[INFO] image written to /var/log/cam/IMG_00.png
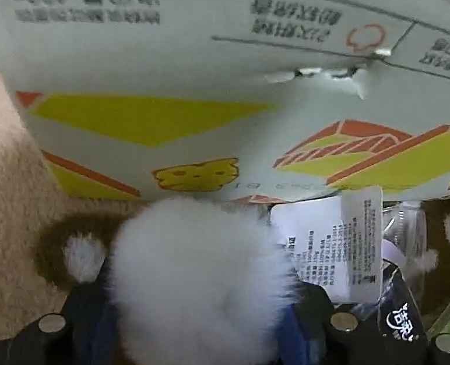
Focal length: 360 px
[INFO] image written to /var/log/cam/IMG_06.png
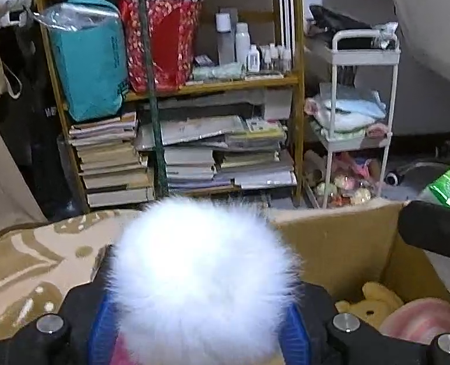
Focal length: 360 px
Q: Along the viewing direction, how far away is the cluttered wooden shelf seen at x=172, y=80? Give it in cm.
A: 91.6 centimeters.
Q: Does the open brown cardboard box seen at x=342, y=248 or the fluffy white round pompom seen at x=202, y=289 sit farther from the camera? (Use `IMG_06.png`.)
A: The open brown cardboard box.
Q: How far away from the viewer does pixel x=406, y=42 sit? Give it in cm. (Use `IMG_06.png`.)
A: 101.7 centimeters.
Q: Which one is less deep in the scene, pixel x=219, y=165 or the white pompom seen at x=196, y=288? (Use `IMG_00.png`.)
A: The white pompom seen at x=196, y=288.
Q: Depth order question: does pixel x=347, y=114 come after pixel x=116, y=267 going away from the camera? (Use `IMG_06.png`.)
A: Yes.
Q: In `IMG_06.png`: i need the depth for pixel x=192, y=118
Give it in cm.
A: 103.5 centimeters.
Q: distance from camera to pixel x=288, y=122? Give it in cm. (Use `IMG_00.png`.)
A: 8.5 centimeters.
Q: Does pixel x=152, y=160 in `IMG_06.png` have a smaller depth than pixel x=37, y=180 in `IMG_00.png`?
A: No.
